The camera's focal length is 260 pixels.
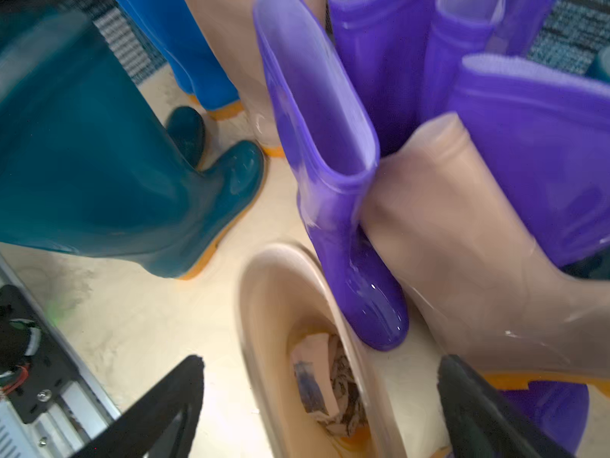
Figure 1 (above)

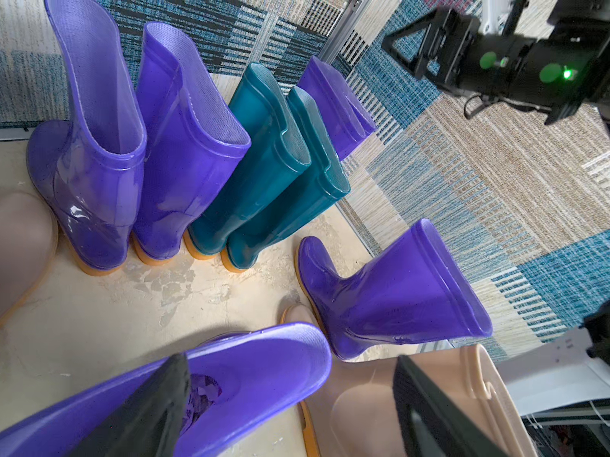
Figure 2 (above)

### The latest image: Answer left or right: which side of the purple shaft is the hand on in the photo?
Right

